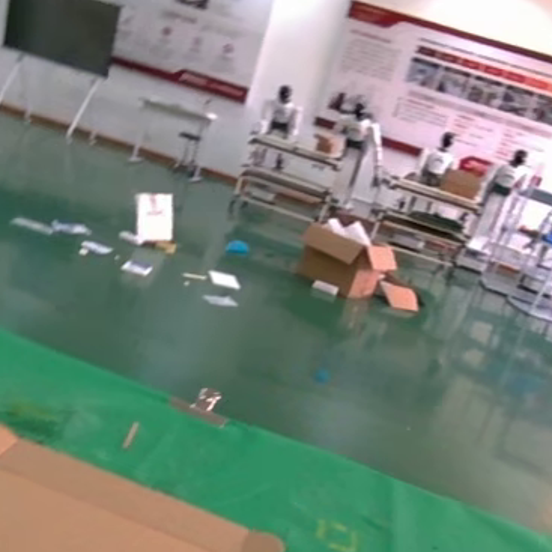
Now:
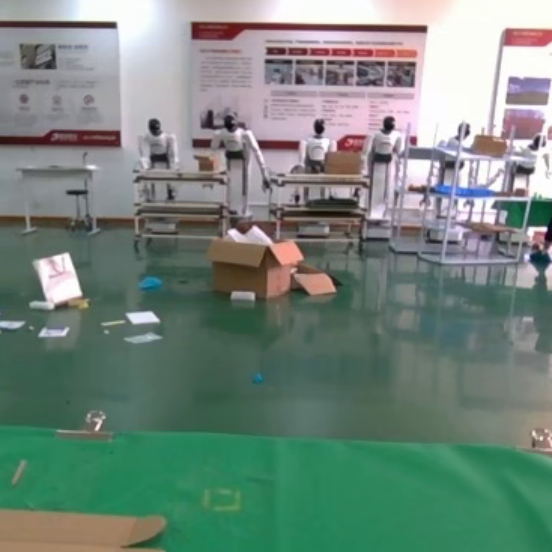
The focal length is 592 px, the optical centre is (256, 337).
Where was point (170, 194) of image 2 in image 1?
[279, 164]
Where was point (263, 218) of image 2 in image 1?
[362, 215]
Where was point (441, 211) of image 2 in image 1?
[543, 260]
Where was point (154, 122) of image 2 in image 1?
[285, 89]
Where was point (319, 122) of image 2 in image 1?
[448, 136]
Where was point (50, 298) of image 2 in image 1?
[141, 234]
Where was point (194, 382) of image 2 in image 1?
[257, 359]
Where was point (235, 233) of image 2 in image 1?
[336, 224]
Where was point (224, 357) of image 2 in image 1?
[291, 343]
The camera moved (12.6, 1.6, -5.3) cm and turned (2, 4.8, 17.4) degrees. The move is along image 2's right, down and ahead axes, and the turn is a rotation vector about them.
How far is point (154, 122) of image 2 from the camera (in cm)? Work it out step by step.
In image 1: (285, 89)
Lens distortion: small
Corrected for the turn = (285, 89) rotated by (-2, -4.8, -17.4) degrees = (164, 122)
Shift in x = 164 - 154 = 10 px
Pixels from centre = 164 - 256 = -92 px
Depth = (focal length * move right - pixels from centre * move ahead) / shift = (592 * 12.6 - (-92) * (-5.3)) / 10 = (7459.2 - 487.6) / 10 = 6971.6 / 10 = 697.2 cm
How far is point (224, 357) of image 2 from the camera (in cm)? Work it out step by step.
In image 1: (291, 343)
Lens distortion: small
Corrected for the turn = (291, 343) rotated by (-2, -4.8, -17.4) degrees = (245, 360)
Shift in x = 245 - 224 = 21 px
Pixels from centre = 245 - 256 = -11 px
Depth = (focal length * move right - pixels from centre * move ahead) / shift = (592 * 12.6 - (-11) * (-5.3)) / 21 = (7459.2 - 58.3) / 21 = 7400.9 / 21 = 352.4 cm
